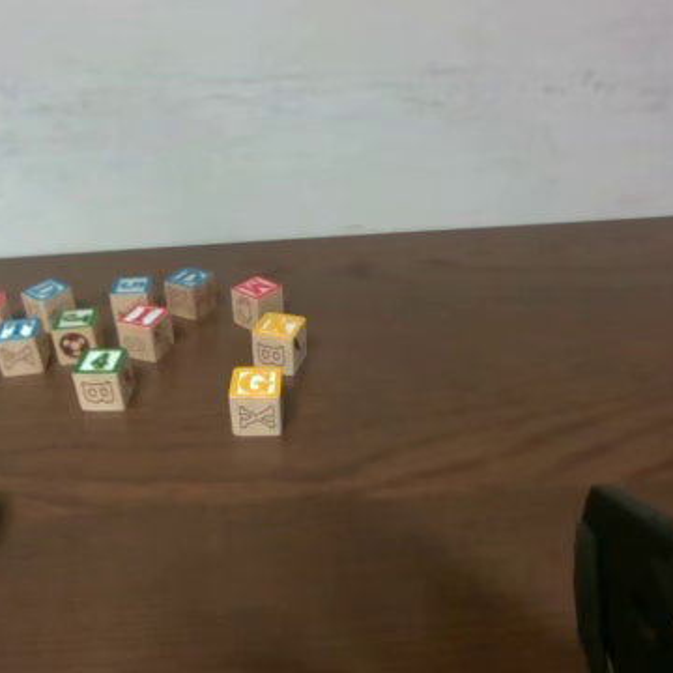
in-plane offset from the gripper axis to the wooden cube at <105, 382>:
10 cm to the left; 12 cm down
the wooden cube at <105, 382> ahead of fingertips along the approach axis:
27 cm
